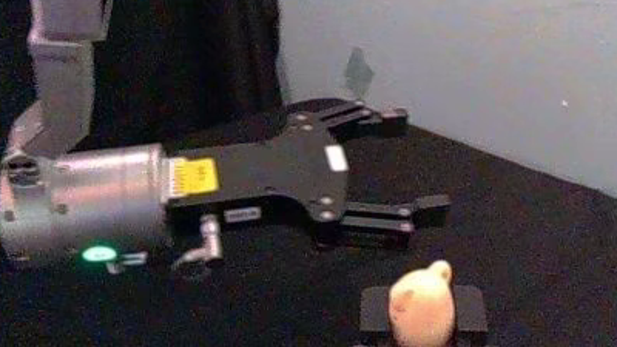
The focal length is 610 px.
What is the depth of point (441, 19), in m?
0.66
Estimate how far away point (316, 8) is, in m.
0.85
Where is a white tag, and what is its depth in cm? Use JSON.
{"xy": [337, 154], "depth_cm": 34.7}
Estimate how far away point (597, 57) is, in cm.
52.0
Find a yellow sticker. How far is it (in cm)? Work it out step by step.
Location: (192, 175)
Opposite edges: (172, 178), (217, 176)
Apparent size = √((217 - 172)² + (178 - 176)²) = 45 px
Real size ≈ 2.3 cm
Distance from the camera = focal length · real size / apparent size = 610 · 2.3 / 45 = 31.2 cm
